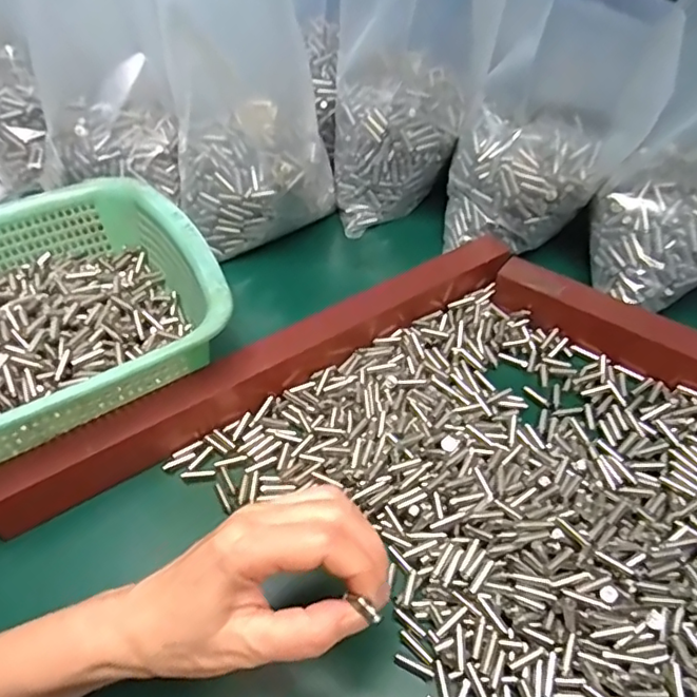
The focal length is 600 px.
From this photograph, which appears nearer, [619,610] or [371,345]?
[619,610]

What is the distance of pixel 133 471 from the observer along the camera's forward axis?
0.383m

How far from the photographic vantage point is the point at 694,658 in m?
0.295

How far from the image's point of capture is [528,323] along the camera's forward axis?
18.05 inches

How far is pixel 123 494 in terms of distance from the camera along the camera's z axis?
0.378 meters

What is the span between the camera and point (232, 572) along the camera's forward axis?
232 millimetres

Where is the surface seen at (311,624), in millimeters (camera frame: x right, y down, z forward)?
(-15, 111, 233)

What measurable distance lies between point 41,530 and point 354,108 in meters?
0.405

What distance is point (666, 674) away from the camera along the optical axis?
0.287m

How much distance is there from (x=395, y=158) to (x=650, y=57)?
0.649ft

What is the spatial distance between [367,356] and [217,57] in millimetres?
274

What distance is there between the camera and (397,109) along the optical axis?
507 mm

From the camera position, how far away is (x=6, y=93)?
1.855 feet

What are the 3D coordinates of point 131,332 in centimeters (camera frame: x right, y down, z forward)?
(-15.4, -1.1, 42.4)

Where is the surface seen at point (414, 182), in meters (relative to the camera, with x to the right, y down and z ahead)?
(0.059, -0.146, 0.538)

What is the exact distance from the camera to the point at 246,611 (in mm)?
240

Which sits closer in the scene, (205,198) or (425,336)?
(425,336)

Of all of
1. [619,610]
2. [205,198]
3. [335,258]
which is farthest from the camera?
[335,258]

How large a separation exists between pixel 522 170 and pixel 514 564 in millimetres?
294

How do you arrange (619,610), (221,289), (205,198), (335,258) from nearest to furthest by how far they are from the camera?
1. (619,610)
2. (221,289)
3. (205,198)
4. (335,258)

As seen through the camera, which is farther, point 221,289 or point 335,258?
point 335,258

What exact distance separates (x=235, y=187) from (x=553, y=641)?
1.264ft

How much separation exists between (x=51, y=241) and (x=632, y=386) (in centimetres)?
46.1
